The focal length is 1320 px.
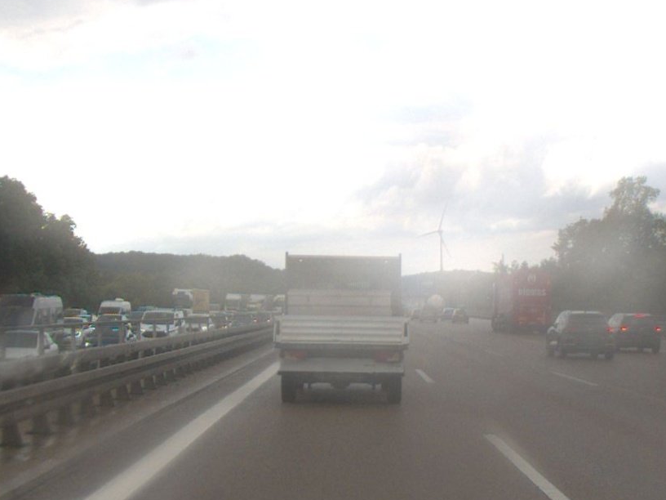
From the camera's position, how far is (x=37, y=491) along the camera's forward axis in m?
10.9

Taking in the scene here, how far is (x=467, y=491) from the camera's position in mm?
11105

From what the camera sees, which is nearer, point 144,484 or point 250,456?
point 144,484

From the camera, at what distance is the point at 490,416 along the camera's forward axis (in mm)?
19312

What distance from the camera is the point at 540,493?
1099 cm

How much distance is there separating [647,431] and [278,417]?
5.28 meters

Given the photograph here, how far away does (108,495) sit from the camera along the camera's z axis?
35.1 feet

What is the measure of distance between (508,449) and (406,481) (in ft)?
9.96

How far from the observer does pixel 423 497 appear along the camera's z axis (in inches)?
418

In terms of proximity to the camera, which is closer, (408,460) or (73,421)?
(408,460)

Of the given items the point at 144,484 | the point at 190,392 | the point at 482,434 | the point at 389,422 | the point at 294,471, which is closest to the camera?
the point at 144,484

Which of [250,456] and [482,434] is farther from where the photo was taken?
[482,434]

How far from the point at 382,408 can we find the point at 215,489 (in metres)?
9.59

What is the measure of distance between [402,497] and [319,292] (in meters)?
10.1

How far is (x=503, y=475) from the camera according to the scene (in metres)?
12.2

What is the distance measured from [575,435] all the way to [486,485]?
4.88m

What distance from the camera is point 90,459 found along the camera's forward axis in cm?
1322

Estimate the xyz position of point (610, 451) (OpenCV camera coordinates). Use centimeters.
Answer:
(303, 209, 1422)

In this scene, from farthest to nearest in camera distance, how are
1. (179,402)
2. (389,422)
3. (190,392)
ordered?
(190,392)
(179,402)
(389,422)

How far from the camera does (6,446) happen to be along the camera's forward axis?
13282 mm

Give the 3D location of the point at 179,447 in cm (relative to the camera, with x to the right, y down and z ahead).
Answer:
(-169, 207, 1450)

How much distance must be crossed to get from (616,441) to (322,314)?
20.3ft

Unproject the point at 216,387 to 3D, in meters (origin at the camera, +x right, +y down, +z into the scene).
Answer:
(-2.23, 2.52, 25.25)
